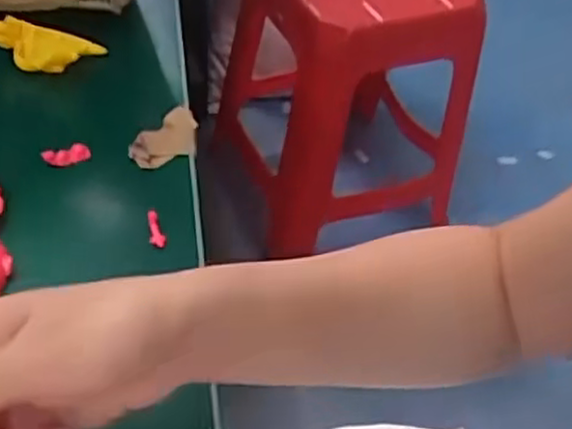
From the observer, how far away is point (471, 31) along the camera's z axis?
4.322ft

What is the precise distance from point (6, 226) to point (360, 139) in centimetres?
132.2

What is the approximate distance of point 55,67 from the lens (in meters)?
0.473

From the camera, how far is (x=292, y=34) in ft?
3.742

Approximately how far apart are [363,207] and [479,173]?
60.2 centimetres

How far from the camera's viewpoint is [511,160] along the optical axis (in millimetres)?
1871

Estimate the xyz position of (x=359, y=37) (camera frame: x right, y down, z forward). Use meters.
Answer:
(0.110, -0.268, 1.133)

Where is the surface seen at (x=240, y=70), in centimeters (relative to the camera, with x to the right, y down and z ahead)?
(-10.1, -31.3, 159.4)

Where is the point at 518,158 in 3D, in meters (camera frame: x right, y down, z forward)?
(0.571, -0.136, 1.877)

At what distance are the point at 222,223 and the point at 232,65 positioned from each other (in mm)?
459

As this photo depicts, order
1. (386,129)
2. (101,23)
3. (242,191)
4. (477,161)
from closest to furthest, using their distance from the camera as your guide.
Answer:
(101,23) → (242,191) → (386,129) → (477,161)

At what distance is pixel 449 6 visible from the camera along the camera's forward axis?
48.37 inches

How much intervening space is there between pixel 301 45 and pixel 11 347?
940 millimetres

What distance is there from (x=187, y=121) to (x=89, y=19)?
112 mm

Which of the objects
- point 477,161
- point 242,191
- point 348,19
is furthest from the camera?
point 477,161

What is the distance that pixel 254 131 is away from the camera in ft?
5.676

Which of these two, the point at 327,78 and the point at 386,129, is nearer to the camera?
the point at 327,78

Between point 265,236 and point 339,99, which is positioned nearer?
point 339,99

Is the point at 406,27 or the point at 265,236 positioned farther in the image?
the point at 265,236

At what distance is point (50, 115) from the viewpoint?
0.505 m

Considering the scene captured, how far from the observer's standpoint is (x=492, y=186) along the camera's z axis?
189.1 cm

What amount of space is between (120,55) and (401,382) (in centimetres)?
30.3

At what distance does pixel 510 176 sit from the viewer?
189.0 cm
